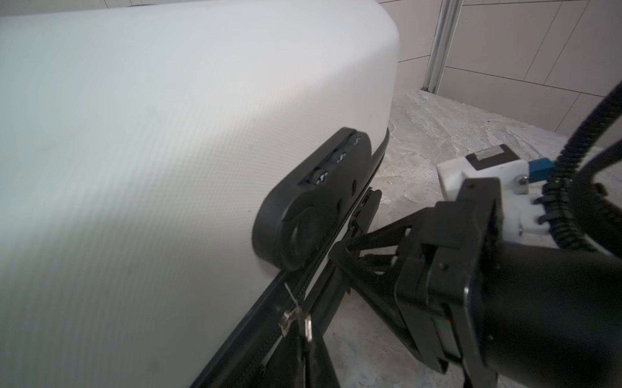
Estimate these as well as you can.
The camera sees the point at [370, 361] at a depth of 17.5 centimeters.
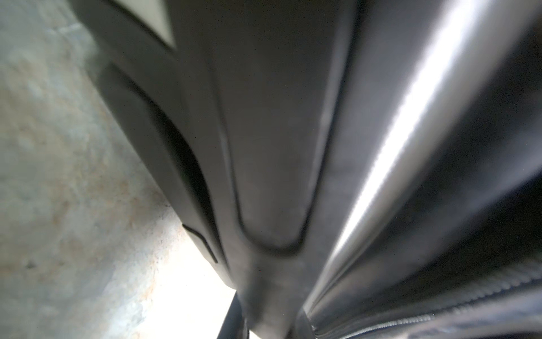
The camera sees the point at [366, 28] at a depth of 3.1 centimeters.
